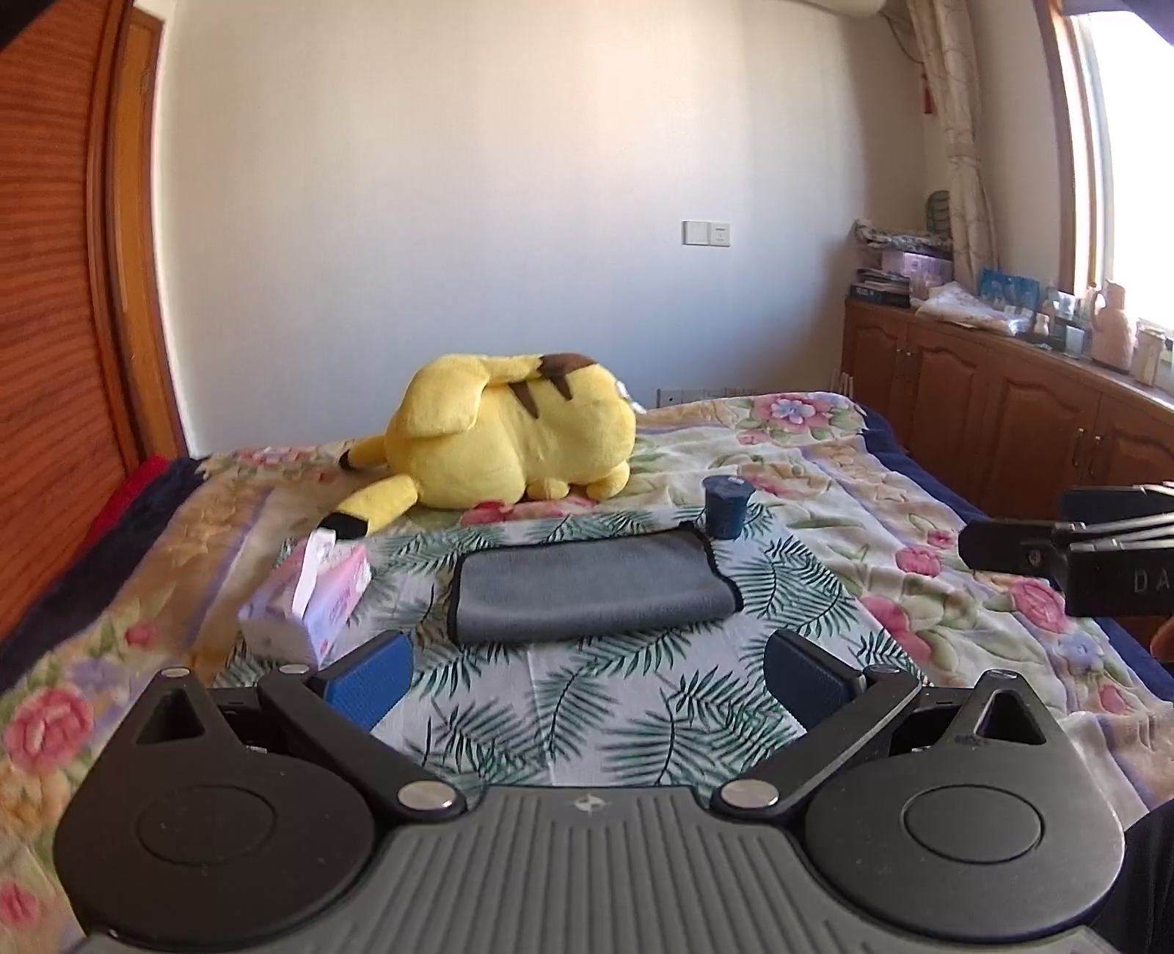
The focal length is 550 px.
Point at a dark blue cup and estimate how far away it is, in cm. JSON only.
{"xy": [727, 505], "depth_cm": 65.9}
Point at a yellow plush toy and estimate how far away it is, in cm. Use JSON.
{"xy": [507, 441], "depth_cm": 78.7}
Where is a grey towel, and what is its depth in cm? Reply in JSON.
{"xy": [588, 588], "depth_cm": 57.2}
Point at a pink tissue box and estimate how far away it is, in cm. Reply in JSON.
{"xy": [309, 599], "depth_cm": 46.3}
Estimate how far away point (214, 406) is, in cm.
160.2
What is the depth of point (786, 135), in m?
1.51
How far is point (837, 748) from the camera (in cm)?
6.9
